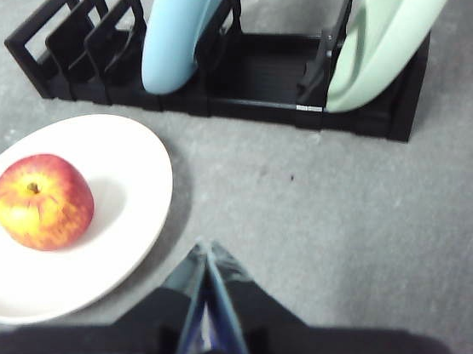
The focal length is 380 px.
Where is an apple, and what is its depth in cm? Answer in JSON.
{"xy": [43, 201], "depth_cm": 27.5}
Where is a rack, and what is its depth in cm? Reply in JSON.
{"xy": [269, 84], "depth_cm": 38.5}
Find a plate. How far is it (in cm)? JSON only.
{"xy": [124, 161], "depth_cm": 36.1}
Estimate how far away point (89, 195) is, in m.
0.31
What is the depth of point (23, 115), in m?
0.45
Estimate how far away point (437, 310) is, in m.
0.23
